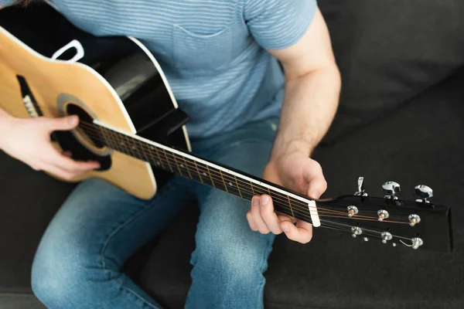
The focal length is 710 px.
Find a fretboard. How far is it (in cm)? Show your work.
Position in the image: (200, 169)
Endpoints: (82, 125), (309, 213)
Span in pixels = sqrt((309 - 82)^2 + (213 - 125)^2) = 243 px
True span: about 42.2 cm
Depth = focal length * true span / span in pixels = 710 * 42.2 / 243 = 123.3 cm
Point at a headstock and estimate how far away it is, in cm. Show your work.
Position in the image: (391, 217)
Endpoints: (317, 205), (450, 226)
Span in pixels = sqrt((450 - 317)^2 + (226 - 205)^2) = 135 px
True span: about 19.3 cm
Depth = focal length * true span / span in pixels = 710 * 19.3 / 135 = 101.5 cm
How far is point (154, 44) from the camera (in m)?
1.32
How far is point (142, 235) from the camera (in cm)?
144.4
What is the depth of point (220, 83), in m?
1.38
